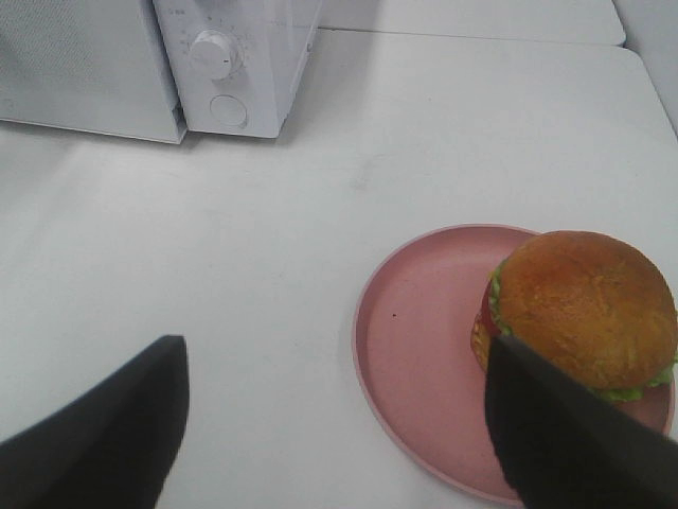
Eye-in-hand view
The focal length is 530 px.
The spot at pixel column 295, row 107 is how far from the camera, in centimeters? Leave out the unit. 58.0
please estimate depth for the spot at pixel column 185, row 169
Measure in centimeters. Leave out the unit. 51.7
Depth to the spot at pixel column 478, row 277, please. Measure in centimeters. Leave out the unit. 41.4
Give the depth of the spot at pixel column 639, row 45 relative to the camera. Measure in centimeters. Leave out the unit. 64.6
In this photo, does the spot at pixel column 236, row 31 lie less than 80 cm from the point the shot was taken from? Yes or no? Yes
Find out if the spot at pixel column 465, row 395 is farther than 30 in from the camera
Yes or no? No
